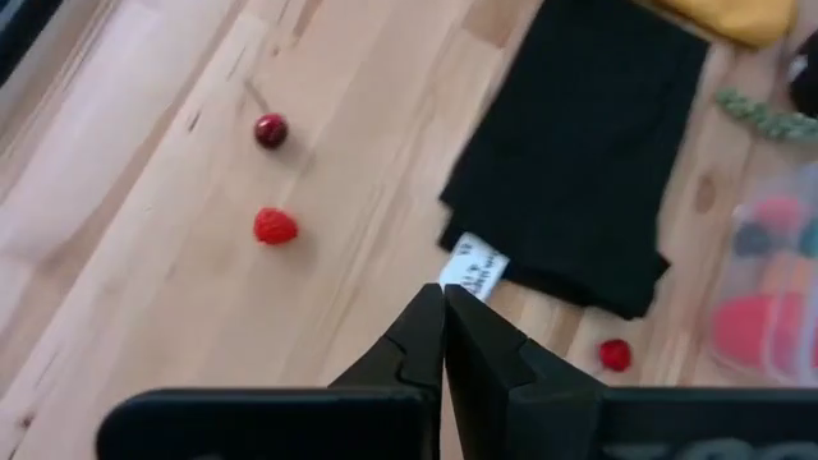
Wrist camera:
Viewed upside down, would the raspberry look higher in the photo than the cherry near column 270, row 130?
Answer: Yes.
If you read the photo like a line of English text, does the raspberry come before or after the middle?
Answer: Before.
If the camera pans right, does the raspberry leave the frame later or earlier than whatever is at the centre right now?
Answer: Earlier.
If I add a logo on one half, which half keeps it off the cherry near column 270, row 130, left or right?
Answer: Right.
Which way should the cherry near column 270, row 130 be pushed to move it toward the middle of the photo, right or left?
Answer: Right.
